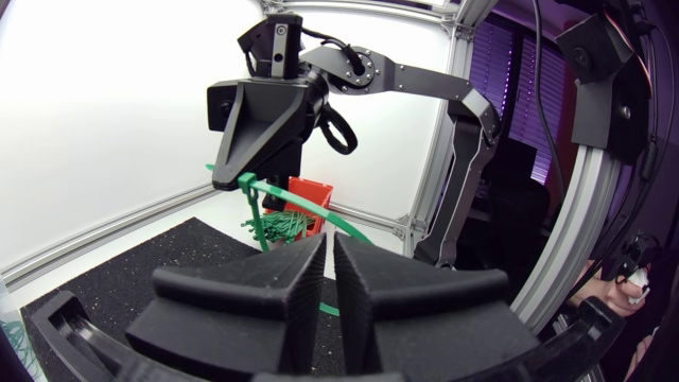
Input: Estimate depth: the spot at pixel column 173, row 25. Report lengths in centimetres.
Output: 46.0
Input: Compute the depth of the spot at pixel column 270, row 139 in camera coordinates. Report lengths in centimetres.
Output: 12.4
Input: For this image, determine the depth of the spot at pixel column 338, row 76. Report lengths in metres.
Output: 0.233
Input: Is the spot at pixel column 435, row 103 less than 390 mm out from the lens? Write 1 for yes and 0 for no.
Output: 0
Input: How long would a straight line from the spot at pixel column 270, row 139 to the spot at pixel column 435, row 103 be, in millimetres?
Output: 748
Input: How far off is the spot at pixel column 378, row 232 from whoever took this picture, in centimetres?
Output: 80.4
